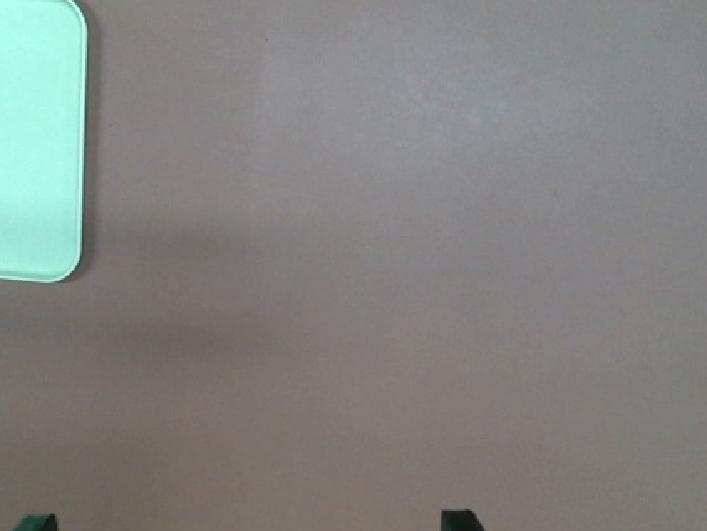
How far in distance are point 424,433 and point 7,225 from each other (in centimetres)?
45.4

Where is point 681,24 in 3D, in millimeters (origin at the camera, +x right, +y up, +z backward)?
(285, 211, -599)

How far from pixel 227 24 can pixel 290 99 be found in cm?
8.7

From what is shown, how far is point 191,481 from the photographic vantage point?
64.6 centimetres

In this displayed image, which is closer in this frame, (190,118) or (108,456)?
(190,118)

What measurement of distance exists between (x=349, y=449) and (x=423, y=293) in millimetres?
174

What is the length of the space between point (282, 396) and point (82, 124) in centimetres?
32.1

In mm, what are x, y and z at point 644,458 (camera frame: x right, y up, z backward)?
(288, -193, -665)

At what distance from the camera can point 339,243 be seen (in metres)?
0.615

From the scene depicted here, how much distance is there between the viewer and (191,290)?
61.5 centimetres

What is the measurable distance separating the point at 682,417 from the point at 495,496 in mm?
198

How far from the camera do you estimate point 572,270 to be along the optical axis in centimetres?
63.0

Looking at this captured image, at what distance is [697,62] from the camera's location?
605 mm

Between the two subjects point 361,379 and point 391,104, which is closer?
point 391,104

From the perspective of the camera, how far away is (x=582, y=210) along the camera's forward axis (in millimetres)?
621

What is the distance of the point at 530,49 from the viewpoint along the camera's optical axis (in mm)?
595

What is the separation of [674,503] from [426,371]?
29.0 centimetres

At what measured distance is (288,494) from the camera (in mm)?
653

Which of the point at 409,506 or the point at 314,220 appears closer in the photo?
the point at 314,220

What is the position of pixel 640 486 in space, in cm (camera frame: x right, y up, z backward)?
(28.8, -22.3, -67.0)

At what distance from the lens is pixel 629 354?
64.6 centimetres
